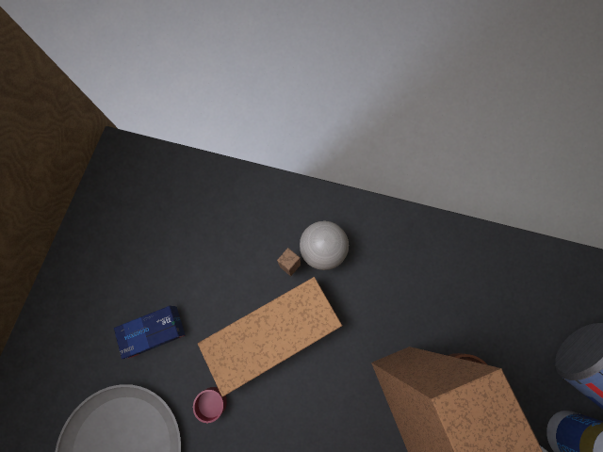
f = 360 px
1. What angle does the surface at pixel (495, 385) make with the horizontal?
0 deg
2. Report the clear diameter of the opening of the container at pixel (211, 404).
3cm
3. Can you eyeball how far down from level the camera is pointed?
75 deg
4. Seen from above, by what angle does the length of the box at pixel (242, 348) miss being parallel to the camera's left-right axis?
29 deg
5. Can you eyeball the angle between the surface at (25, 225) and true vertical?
0 deg
